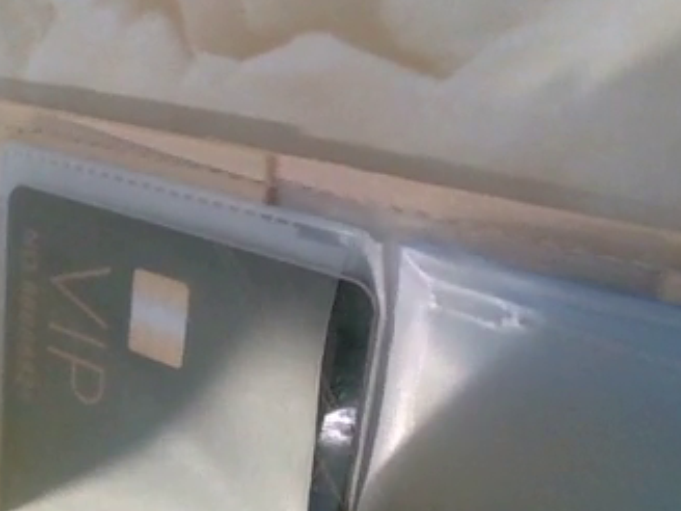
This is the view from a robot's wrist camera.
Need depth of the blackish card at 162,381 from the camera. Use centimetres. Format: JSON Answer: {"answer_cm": 11}
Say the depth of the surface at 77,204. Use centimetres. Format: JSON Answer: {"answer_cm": 11}
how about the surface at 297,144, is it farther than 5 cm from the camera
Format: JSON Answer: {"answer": true}
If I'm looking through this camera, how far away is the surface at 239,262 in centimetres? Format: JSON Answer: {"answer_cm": 10}
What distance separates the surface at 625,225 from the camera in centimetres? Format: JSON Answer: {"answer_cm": 8}
